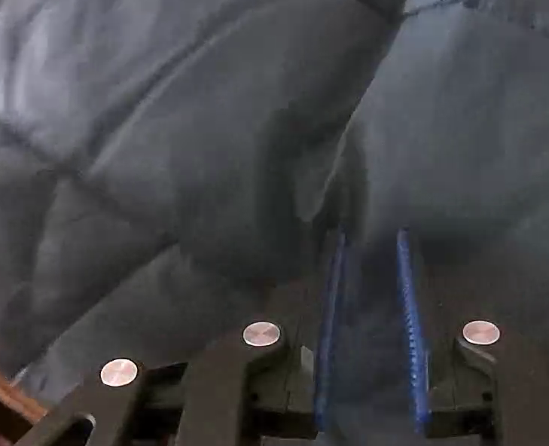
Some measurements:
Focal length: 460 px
Does the surface at column 469, row 214 appear deeper in the image than the surface at column 454, row 397?
yes
Now find how far the surface at column 454, row 397 is from the surface at column 469, row 214. I need it in mm. No need to be exact. Digits only.
69
What's the range from the camera to the surface at column 370, row 77 in mm? No need to be exact. Digits only.
144
camera to the surface at column 538, row 372 distance pls
I need it in mm. No need to be exact. Digits only.
62
